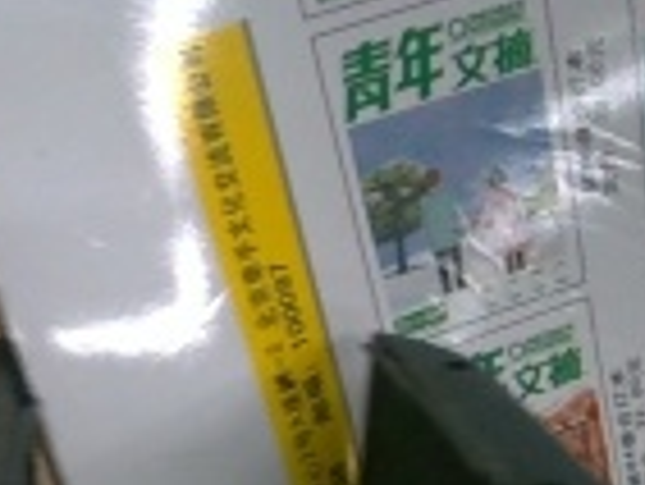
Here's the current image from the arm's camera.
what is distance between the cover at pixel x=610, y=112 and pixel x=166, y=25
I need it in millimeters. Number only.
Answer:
42
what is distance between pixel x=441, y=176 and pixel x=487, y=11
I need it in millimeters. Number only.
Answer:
15
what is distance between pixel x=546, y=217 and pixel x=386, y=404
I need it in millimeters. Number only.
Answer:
24
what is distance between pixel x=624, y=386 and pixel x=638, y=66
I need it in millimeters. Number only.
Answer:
32
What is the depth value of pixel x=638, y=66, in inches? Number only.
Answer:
4.2
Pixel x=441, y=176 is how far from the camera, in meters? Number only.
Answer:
0.098
